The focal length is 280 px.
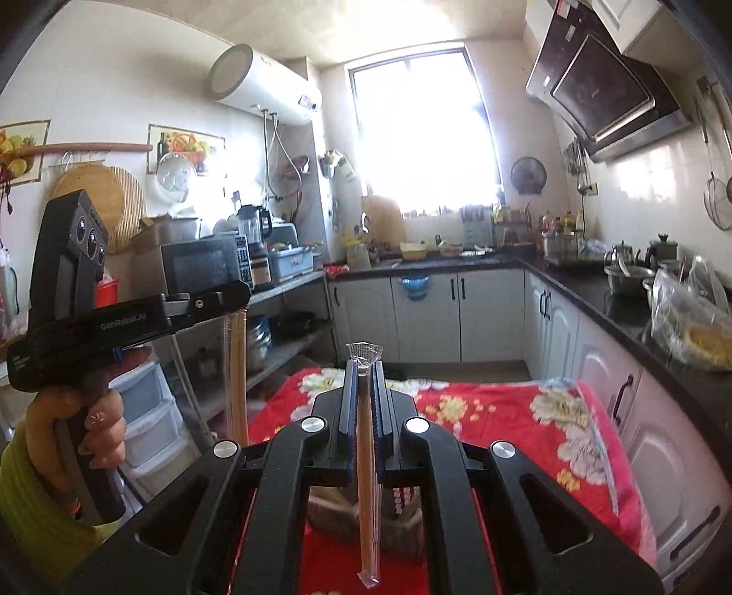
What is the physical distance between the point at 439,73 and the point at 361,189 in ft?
4.429

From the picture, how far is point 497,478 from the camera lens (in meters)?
0.056

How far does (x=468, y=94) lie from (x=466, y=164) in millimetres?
679

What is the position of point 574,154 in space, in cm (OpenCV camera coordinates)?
(143.5, -99.5, 131.5)

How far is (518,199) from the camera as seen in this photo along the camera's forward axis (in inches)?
70.10

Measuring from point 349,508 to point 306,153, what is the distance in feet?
7.315

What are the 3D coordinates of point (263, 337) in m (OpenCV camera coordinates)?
(-0.477, 0.171, 1.266)

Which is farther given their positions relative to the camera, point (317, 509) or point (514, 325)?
point (514, 325)

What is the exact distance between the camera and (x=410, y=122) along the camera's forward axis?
2.017 meters

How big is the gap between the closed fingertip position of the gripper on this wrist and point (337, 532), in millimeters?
331

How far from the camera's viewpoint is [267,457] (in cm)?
6.4

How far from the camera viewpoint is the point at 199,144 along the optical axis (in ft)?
4.064

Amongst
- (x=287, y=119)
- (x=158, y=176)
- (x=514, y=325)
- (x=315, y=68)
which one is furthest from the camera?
(x=315, y=68)

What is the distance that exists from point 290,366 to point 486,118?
7.755 ft

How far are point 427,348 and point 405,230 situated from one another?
96.1 cm

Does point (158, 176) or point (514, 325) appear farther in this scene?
point (514, 325)

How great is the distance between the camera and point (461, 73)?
68.75 inches

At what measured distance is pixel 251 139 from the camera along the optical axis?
64.11 inches

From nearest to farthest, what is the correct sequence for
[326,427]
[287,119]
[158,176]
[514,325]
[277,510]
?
[277,510] → [326,427] → [158,176] → [514,325] → [287,119]

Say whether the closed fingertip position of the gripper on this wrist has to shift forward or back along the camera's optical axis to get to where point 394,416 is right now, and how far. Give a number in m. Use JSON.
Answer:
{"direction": "back", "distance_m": 0.043}

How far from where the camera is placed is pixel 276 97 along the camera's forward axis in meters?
1.385

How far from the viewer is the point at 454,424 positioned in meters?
0.498

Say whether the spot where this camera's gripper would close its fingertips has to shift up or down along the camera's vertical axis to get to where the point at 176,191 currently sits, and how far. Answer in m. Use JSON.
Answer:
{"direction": "up", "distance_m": 0.586}

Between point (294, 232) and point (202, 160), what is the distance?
0.798m

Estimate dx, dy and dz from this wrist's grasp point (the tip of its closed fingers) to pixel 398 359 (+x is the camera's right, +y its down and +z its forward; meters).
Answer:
(0.232, 0.358, 1.730)

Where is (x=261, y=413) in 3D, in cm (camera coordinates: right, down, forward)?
(-25.4, 27.9, 62.2)

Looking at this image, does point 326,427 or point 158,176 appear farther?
point 158,176
